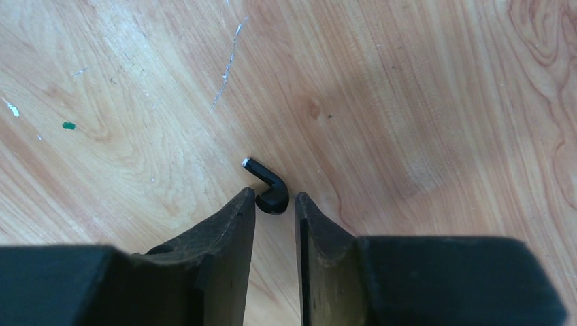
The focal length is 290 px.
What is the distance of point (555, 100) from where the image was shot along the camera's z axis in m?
0.13

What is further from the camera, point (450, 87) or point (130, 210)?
point (130, 210)

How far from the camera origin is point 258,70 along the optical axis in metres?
0.13

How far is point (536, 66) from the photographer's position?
129 mm

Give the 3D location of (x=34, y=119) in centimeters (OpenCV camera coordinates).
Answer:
(-12.0, -2.0, 13.8)

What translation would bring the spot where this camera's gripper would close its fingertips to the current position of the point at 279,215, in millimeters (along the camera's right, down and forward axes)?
(3, 11, 7)

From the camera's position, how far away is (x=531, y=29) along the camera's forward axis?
0.12m

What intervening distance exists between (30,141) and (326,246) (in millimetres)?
154

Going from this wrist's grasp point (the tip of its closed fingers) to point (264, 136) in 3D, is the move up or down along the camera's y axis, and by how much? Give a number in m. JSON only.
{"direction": "up", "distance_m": 0.030}

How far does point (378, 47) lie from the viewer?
12.7 centimetres

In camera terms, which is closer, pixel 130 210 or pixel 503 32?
pixel 503 32

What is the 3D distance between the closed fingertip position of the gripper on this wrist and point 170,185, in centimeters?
5.4

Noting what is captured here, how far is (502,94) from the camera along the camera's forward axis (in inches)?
5.26

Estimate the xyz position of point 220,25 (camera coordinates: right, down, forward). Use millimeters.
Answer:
(-28, -58, 124)

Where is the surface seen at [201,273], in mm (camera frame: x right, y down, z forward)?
(-18, 24, 61)

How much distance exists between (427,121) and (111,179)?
160 mm

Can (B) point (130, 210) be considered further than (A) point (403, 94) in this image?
Yes

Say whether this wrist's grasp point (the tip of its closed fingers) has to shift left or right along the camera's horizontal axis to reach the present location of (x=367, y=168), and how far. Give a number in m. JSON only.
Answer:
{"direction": "right", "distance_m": 0.047}

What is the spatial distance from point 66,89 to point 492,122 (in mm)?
201

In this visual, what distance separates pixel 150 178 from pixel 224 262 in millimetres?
87

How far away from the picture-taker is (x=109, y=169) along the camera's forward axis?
5.79 inches

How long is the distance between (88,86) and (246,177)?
0.277ft

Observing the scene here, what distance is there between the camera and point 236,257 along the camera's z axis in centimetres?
10.2

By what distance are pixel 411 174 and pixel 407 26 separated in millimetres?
70

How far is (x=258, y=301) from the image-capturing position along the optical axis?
17.7 cm
